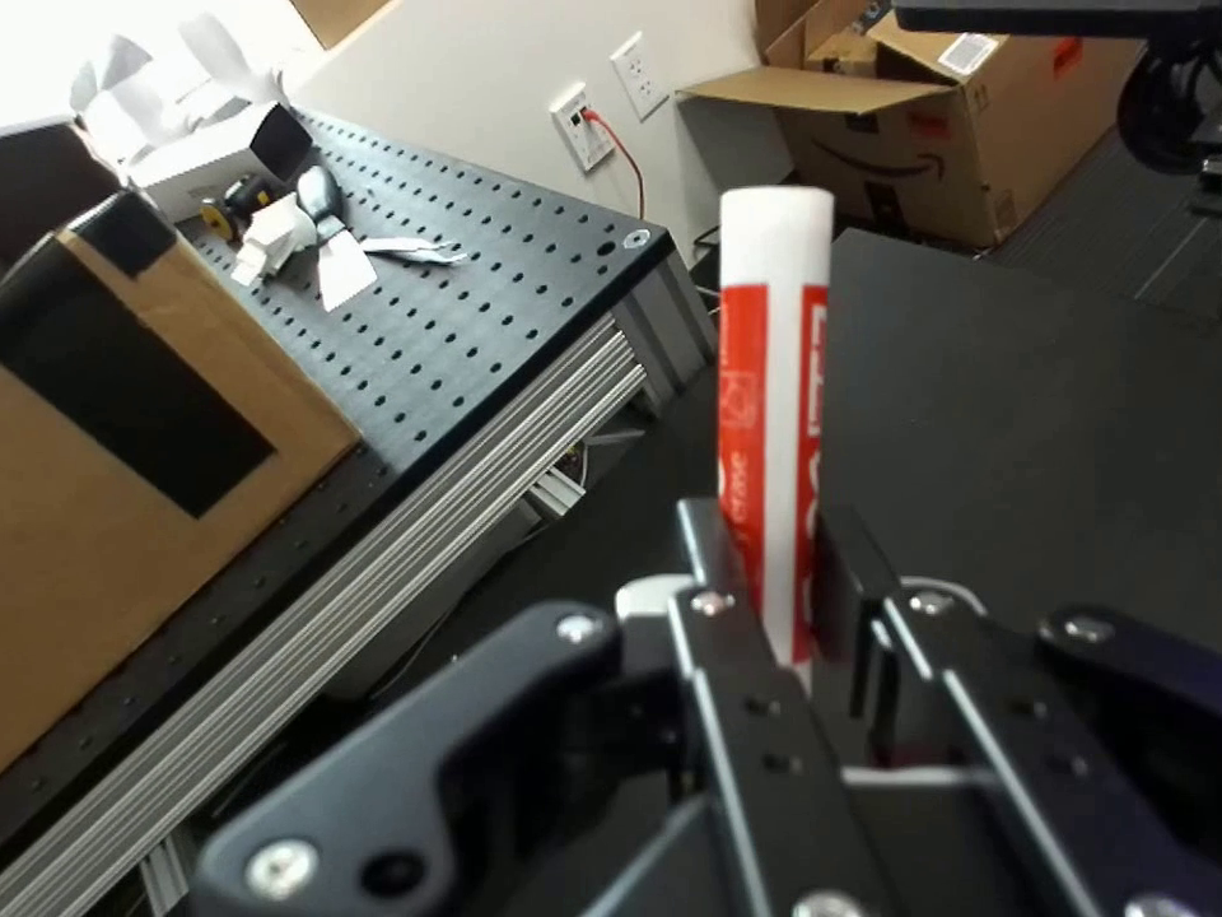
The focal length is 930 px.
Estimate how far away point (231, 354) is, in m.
0.406
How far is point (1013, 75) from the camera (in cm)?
122.6
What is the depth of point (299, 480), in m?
0.453
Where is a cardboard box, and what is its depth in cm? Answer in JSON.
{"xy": [938, 142], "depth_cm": 129.5}
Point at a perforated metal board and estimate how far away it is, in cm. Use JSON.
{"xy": [429, 348], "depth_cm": 48.8}
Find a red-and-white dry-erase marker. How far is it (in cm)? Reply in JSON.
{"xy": [774, 218], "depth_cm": 14.5}
